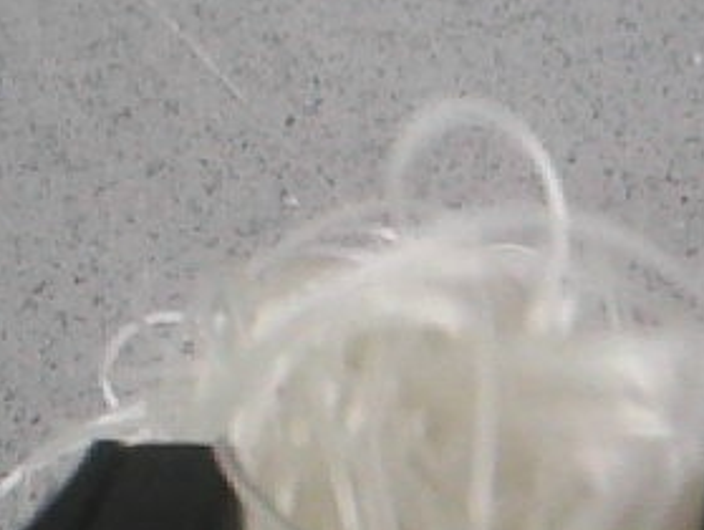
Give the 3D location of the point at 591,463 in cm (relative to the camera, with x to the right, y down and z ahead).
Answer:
(4.4, 3.7, 22.6)

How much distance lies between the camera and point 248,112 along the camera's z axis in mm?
343

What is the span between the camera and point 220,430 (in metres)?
0.252

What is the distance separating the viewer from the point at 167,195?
325 mm

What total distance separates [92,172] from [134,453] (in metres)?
0.230

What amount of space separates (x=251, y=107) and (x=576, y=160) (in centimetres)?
9.1

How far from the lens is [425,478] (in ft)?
0.742

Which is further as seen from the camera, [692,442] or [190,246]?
[190,246]

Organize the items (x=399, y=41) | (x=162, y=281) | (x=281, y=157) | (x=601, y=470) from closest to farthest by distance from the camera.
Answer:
(x=601, y=470), (x=162, y=281), (x=281, y=157), (x=399, y=41)

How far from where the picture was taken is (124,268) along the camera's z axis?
31.1 cm

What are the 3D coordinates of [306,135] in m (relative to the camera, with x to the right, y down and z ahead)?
(-0.012, -0.035, 0.336)

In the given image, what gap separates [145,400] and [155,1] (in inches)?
5.57

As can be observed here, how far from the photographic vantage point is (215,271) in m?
0.308

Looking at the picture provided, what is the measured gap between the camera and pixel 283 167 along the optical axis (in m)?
0.328

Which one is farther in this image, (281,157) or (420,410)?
(281,157)

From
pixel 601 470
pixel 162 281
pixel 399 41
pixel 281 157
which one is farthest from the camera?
pixel 399 41

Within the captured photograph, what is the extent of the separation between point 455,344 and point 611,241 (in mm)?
78

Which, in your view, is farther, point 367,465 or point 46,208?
point 46,208

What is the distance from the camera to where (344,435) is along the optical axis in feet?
0.770

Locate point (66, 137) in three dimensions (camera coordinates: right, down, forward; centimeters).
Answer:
(-7.6, -3.4, 34.2)

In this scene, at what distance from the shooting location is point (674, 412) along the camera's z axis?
0.231 meters

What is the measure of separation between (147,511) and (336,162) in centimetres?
23.0
